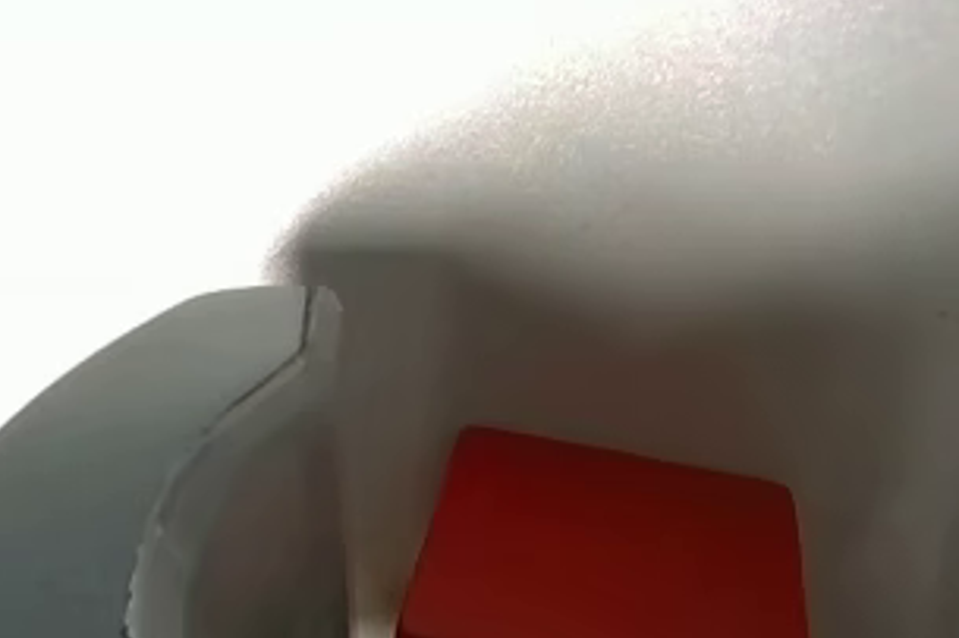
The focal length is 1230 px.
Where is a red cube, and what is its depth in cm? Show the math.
Location: (602, 630)
Opposite edges: (407, 603), (806, 619)
Apparent size = sqrt((806 - 407)**2 + (619 - 603)**2) = 399 px
Actual size ~ 4.1 cm
Distance = focal length * actual size / apparent size = 1230 * 4.1 / 399 = 12.6 cm
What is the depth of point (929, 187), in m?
0.125
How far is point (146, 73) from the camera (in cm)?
14.0
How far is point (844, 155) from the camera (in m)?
0.125
